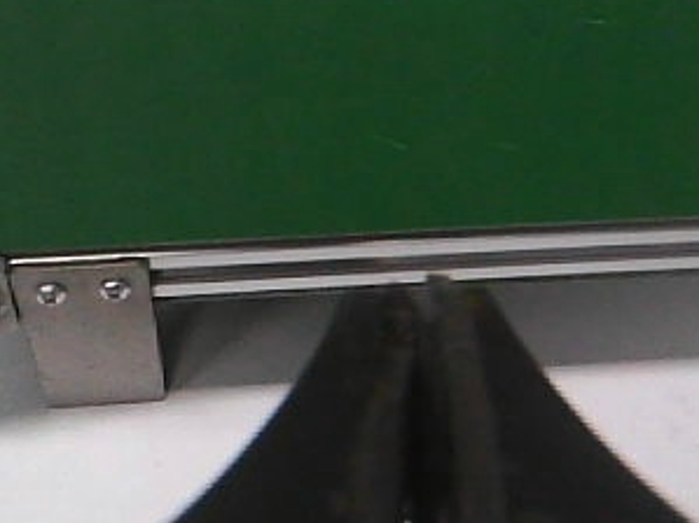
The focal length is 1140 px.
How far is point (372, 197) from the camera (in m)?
0.306
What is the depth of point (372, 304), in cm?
11.1
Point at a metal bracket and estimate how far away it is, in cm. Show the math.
Pixel: (87, 316)
Opposite edges: (29, 340), (156, 321)
Size in pixels = sqrt((156 - 29)^2 + (340 - 321)^2) = 128 px
Physical size: about 3.4 cm
Depth = focal length * physical size / size in pixels = 1140 * 3.4 / 128 = 30.3 cm
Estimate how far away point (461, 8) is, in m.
0.360
